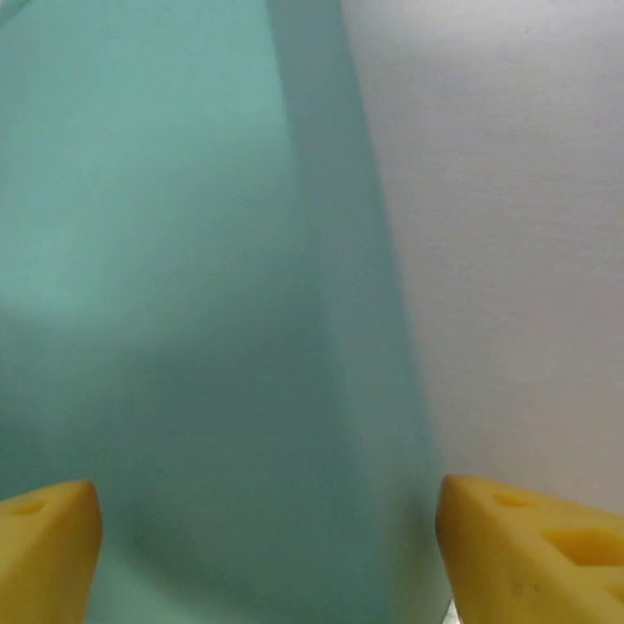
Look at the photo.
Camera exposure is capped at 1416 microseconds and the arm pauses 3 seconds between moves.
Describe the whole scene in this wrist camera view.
A smooth teal surface with a darker band along its edge fills the left and middle of the view, and a pale greyish surface lies to the right. Two yellow gripper fingers reach in from the bottom corners. The view is close and blurry, and nothing is visibly held between the fingers.
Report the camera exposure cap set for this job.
The camera exposure is capped at 1416 microseconds.
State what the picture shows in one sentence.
It shows a blurry close-up of a teal surface beside a pale grey one, with two yellow gripper fingers at the bottom corners.
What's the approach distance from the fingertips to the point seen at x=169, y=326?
Around 1.5 cm to go.
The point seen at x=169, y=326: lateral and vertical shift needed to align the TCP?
1.8 cm to the left and 2.9 cm up, roughly.
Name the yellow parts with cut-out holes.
Gripper fingers
